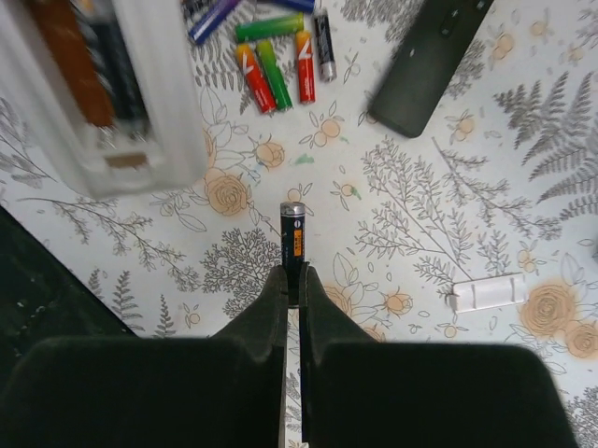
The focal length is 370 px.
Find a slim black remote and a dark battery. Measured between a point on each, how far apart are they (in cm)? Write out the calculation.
Slim black remote: pixel (441, 35), depth ≈ 23.0 cm
Dark battery: pixel (291, 210), depth ≈ 13.3 cm
Offset in the image plane ≈ 14.8 cm
Depth offset = 23.0 - 13.3 = 9.7 cm
Distance = √(offset in the image plane² + depth offset²) = √(14.8² + 9.7²) = 17.7 cm
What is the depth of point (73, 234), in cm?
24.5
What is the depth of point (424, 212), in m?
0.258
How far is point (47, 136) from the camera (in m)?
0.106
